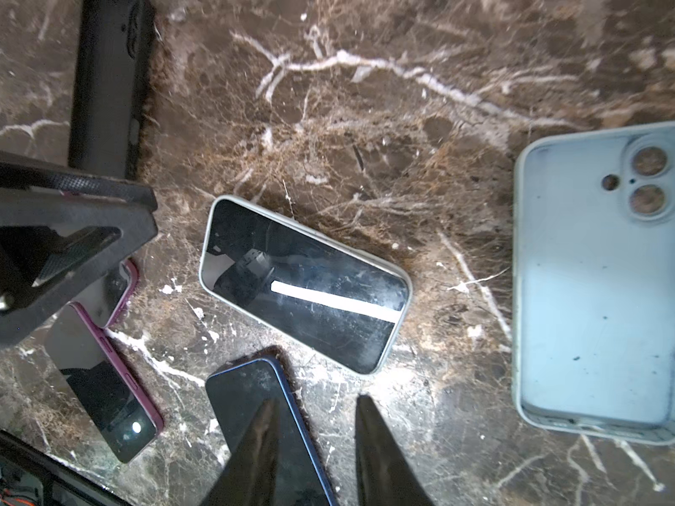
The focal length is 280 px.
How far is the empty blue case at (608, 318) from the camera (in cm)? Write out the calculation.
Actual span: about 15.3 cm
Opposite edges: (604, 437), (615, 129)
Apparent span = sqrt((615 - 604)^2 + (437 - 129)^2) = 308 px
Depth = focal length * actual span / apparent span = 280 * 15.3 / 308 = 13.9 cm
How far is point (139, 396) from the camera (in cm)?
25.7
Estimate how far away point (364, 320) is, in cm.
18.2
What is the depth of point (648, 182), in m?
0.141
